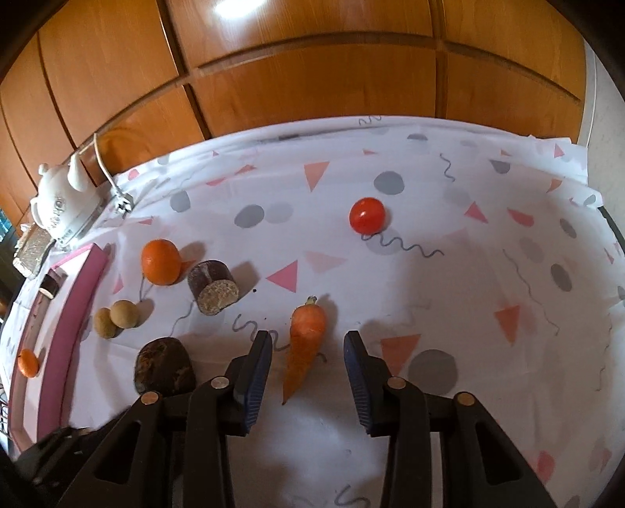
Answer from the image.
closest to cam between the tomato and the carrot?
carrot
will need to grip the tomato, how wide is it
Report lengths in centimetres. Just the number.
3.1
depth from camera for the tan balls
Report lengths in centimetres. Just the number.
15.4
